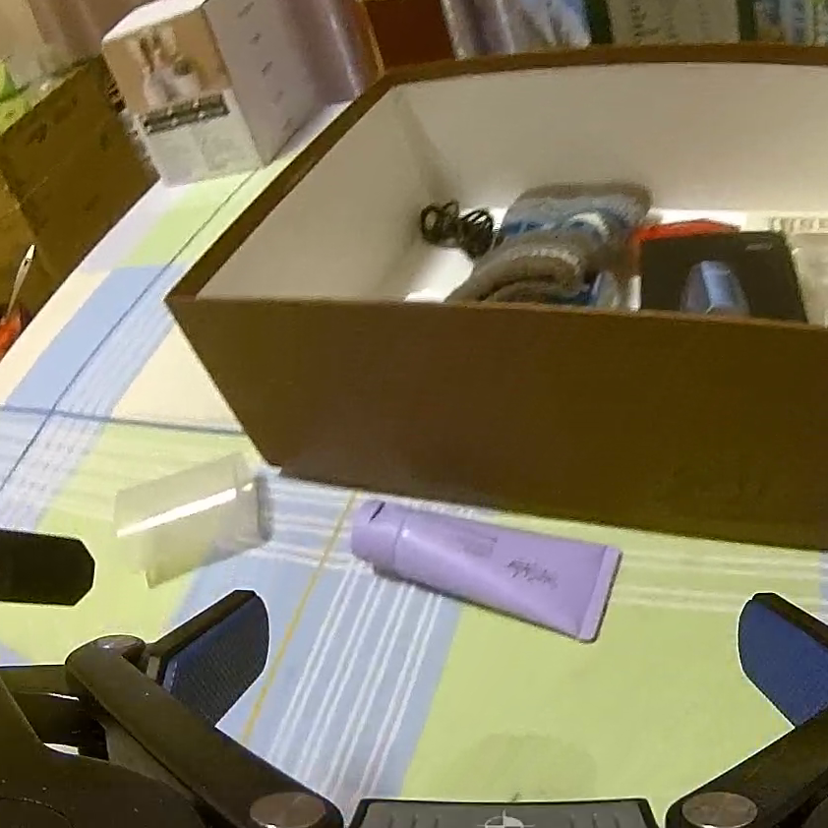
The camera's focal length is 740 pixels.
- How long is the purple tube please?
- 112 millimetres
- closer to camera: the purple tube or the box at [769, 432]?
- the box
- From this photo, how wide is the purple tube?
- 33 millimetres
